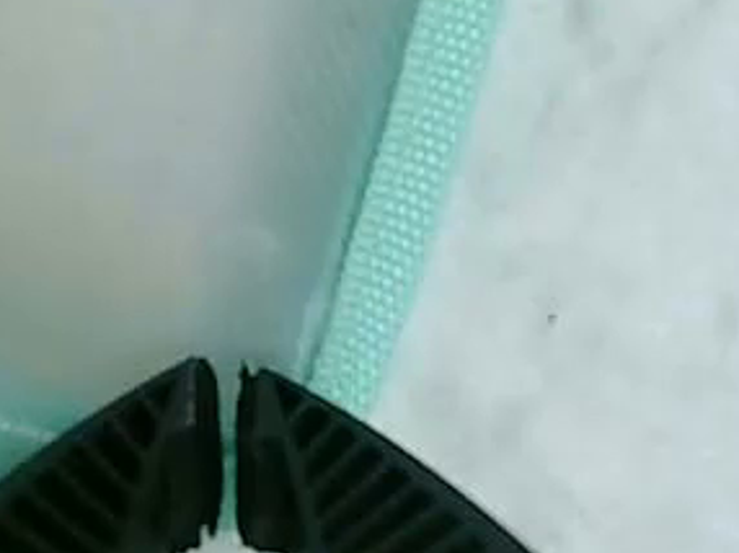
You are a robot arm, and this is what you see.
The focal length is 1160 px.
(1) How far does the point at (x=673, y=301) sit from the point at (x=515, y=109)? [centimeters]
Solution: approximately 3.1 centimeters
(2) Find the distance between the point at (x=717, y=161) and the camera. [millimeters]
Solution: approximately 150 millimeters
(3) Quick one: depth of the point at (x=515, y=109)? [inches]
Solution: approximately 5.8 inches
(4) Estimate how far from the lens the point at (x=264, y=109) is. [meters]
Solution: approximately 0.147 meters
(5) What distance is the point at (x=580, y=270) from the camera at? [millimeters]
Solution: approximately 146 millimeters
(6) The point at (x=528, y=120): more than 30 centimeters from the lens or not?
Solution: no
